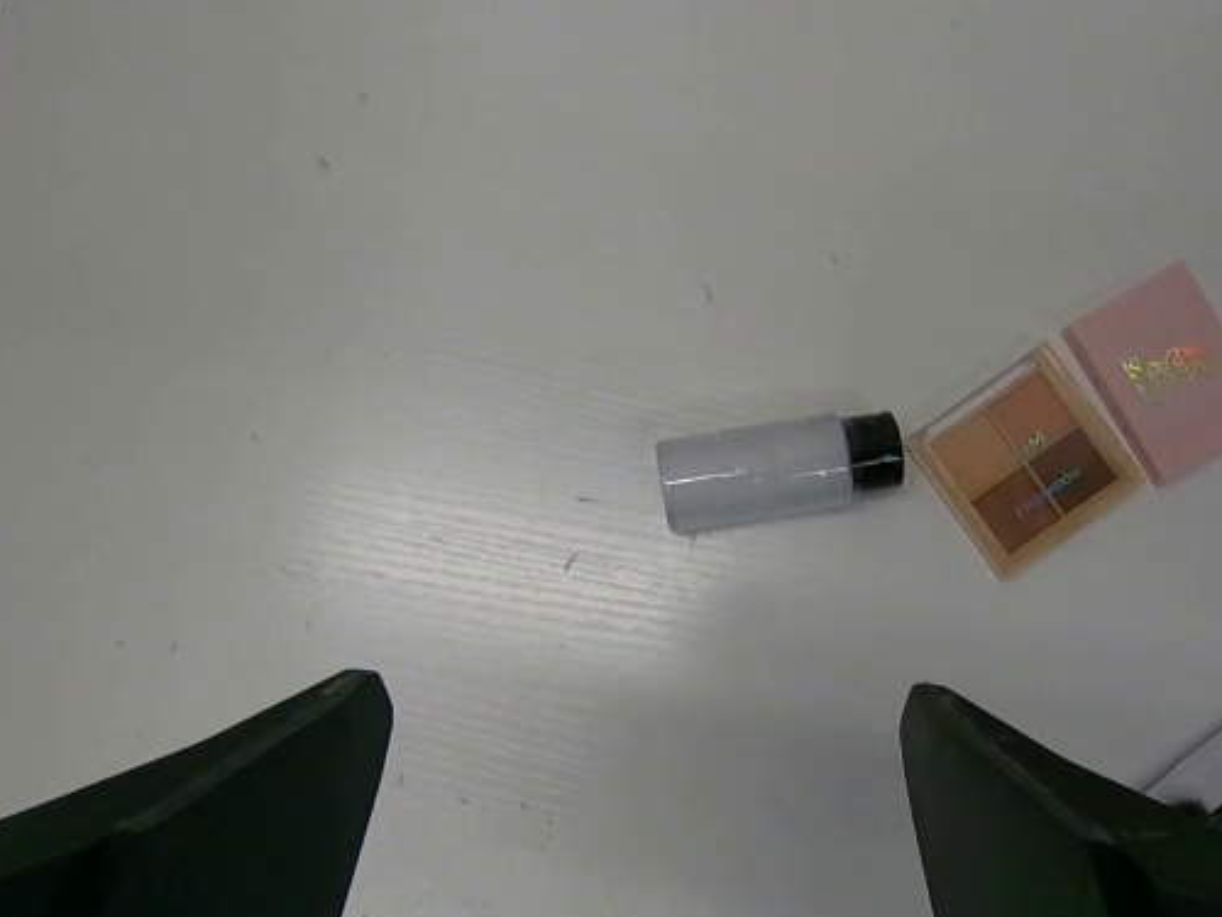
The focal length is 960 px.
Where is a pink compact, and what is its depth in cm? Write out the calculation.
Position in the image: (1179, 387)
Edge pixels: (1122, 293), (1219, 454)
Span in the image = √((1219 − 1122)² + (454 − 293)²) = 188 px
Actual span ≈ 7.3 cm
Distance from the camera = focal length × actual span ÷ span in the image = 960 × 7.3 ÷ 188 = 37.3 cm
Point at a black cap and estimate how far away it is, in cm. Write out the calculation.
Position in the image: (876, 441)
Edge pixels: (868, 413), (882, 488)
Span in the image = √((882 − 868)² + (488 − 413)²) = 76 px
Actual span ≈ 2.8 cm
Distance from the camera = focal length × actual span ÷ span in the image = 960 × 2.8 ÷ 76 = 35.4 cm
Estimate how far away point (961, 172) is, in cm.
38.4
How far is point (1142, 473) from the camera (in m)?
0.38
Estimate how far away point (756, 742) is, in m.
0.38
